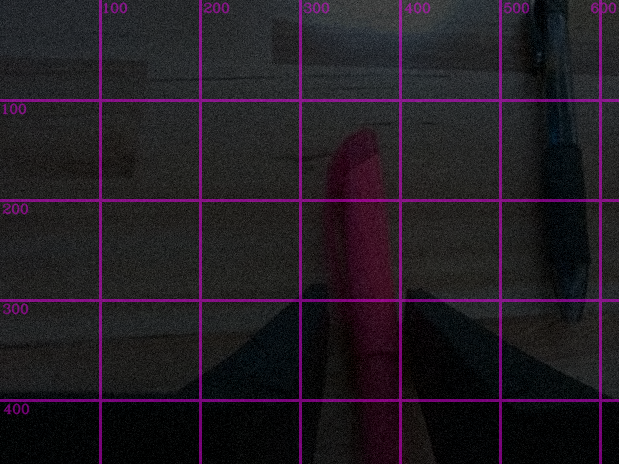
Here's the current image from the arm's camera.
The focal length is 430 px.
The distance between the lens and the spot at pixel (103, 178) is 0.108 meters.
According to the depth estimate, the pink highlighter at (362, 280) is 0.096 meters from the camera.
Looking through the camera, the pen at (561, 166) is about 0.113 meters away.
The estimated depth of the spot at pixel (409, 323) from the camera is 0.096 meters.
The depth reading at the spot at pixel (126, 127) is 0.113 meters.
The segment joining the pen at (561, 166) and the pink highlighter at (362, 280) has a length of 0.066 meters.
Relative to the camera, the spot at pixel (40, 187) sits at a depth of 0.106 meters.
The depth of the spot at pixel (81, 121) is 0.113 meters.
